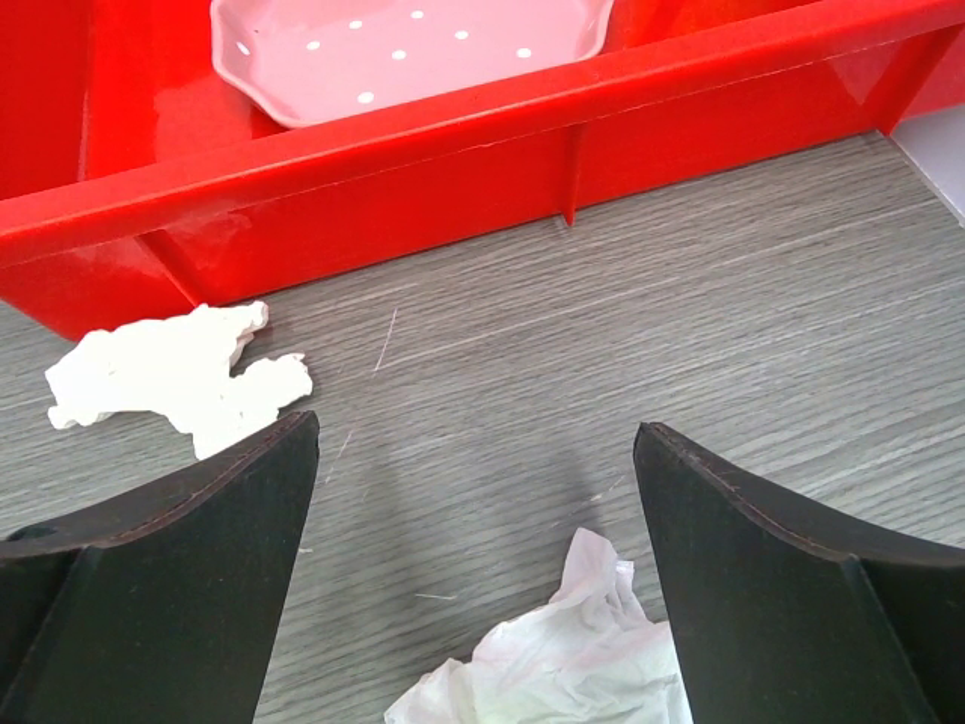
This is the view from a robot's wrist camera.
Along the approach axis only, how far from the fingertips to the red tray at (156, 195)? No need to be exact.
The forward offset of the red tray at (156, 195) from the gripper's fingertips along the gripper's axis is 5 centimetres.
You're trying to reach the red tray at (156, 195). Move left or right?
The red tray at (156, 195) is positioned to the gripper's left.
